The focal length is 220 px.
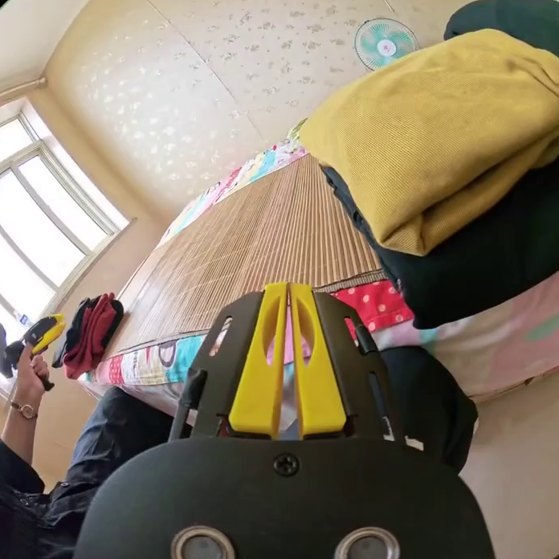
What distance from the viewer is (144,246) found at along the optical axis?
191.6 centimetres

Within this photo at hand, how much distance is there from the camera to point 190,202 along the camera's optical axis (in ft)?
6.54

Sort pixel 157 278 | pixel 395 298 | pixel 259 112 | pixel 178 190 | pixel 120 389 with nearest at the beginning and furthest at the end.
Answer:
pixel 395 298 → pixel 120 389 → pixel 157 278 → pixel 259 112 → pixel 178 190

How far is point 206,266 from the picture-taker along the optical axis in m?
0.61

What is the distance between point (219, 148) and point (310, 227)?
167.1 cm

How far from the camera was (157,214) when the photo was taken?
6.968 feet

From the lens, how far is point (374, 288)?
0.26 metres

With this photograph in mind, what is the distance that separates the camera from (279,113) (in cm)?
145.1

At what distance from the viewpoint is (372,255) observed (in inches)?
11.72

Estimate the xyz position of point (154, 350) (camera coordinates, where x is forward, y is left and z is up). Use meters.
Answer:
(0.461, 0.291, -0.161)

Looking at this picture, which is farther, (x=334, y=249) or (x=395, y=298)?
(x=334, y=249)

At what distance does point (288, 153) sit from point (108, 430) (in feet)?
4.64

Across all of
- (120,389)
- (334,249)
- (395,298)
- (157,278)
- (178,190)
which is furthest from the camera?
(178,190)

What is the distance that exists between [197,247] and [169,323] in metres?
0.36

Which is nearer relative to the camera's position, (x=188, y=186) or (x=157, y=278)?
(x=157, y=278)

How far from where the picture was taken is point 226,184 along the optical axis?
156.1 centimetres

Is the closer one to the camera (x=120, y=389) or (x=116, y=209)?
(x=120, y=389)

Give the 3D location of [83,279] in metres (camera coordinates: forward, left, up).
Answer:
(1.395, 1.545, 0.020)

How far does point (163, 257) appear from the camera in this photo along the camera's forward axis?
42.22 inches

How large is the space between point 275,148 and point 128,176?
59.40 inches

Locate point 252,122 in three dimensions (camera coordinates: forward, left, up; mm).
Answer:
(1510, 212, 1212)

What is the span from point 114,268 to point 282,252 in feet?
6.10

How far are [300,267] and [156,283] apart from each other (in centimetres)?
71.1
